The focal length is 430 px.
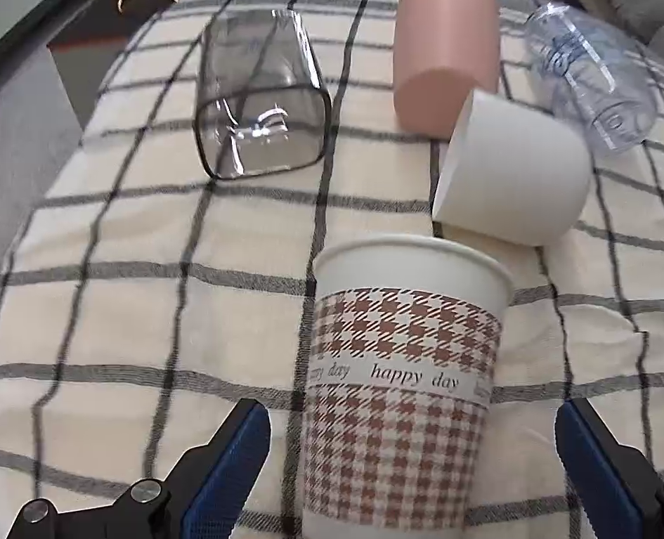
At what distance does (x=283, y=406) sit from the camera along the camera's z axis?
16.9 centimetres

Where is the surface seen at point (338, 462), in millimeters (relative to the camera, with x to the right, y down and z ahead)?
(0, 56, 117)

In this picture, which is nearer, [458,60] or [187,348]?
[187,348]

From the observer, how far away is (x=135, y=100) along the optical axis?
26.5 cm

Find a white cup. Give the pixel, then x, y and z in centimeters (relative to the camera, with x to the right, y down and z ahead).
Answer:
[513,172], at (7.5, -4.2, 16.7)

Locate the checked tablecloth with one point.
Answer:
[137,320]

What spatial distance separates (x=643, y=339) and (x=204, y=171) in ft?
0.82

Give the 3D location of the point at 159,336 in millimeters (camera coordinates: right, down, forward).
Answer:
(-79, 29, 182)

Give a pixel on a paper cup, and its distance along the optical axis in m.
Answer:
[404, 411], 0.113 m

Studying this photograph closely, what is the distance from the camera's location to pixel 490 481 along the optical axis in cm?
15.2

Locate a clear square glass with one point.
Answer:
[260, 95]

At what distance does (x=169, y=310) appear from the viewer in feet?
0.62

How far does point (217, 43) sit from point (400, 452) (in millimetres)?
216

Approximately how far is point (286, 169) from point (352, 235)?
2.17 inches

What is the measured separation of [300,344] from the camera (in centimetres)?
18.3

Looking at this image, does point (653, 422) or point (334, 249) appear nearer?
point (334, 249)

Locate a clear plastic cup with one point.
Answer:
[594, 77]

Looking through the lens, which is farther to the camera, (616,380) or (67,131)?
(67,131)

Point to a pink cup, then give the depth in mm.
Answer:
(446,56), 208 mm

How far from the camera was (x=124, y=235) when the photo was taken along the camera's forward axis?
0.685ft

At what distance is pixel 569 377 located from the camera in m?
0.17

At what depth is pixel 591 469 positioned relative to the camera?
0.252 ft

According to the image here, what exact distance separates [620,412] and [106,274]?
0.26 m
